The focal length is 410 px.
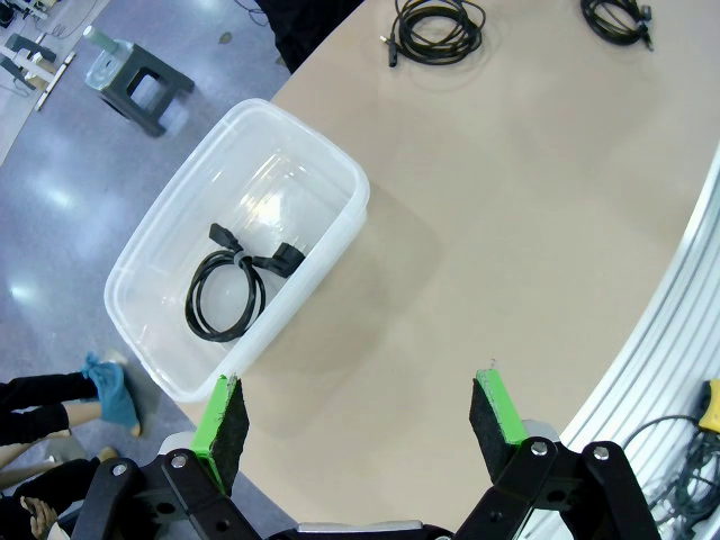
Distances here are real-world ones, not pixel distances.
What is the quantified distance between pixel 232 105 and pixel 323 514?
1.68 meters

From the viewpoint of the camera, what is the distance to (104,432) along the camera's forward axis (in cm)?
159.4

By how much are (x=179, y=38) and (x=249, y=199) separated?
1.93 m

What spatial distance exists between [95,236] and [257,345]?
5.857ft

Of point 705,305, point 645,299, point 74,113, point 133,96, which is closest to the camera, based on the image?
point 645,299

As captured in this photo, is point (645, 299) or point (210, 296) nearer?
point (645, 299)

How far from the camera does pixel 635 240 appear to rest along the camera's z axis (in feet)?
1.43

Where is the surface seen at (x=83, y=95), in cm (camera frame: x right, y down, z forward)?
(-171.6, -113.7, 195.6)

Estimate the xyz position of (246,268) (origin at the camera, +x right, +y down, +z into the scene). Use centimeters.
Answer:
(-13.8, -1.1, 49.2)

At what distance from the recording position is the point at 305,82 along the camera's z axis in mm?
569

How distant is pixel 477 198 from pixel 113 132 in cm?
209.4

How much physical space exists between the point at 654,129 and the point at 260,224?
0.58m

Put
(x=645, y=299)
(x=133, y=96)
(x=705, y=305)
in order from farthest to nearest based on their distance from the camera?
(x=133, y=96), (x=705, y=305), (x=645, y=299)

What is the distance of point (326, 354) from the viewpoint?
50.3cm

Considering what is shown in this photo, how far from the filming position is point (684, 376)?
514 millimetres

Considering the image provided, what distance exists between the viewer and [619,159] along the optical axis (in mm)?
452

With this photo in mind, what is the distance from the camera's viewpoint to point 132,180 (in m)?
1.73

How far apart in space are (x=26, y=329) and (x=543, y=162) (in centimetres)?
259.2

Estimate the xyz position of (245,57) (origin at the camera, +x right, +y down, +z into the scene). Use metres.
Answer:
(-0.531, -1.030, 1.680)

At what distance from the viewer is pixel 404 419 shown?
47.1 cm

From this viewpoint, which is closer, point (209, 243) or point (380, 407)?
point (380, 407)

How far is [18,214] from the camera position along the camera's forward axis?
1.96 meters

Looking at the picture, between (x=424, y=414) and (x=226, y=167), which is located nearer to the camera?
(x=424, y=414)
